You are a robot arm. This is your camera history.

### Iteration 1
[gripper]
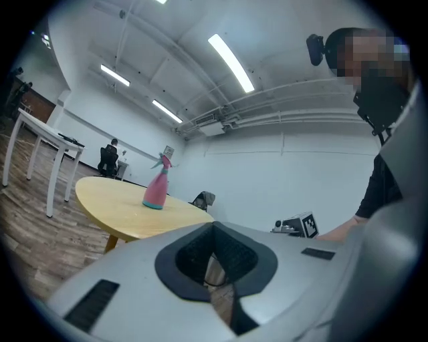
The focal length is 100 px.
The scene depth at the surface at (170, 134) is 551 cm.
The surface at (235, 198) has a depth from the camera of 294 cm.

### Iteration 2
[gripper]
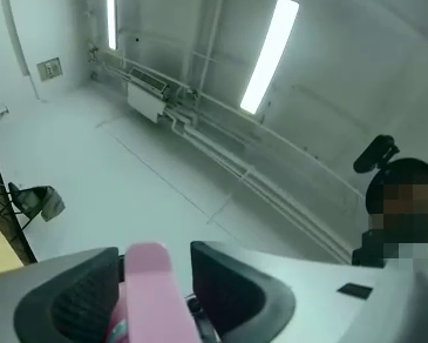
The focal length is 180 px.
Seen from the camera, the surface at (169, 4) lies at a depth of 249 cm.
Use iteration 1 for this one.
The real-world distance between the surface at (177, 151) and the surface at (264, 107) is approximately 512 cm.
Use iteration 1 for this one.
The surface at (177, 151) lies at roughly 598 cm from the camera.
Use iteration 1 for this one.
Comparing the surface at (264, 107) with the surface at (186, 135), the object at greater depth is the surface at (186, 135).
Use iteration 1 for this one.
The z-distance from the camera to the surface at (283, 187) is 220 cm.
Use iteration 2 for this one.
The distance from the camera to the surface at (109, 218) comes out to 242 cm.
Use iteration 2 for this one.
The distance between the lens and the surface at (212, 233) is 292 cm.
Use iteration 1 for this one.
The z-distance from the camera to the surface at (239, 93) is 286 cm.
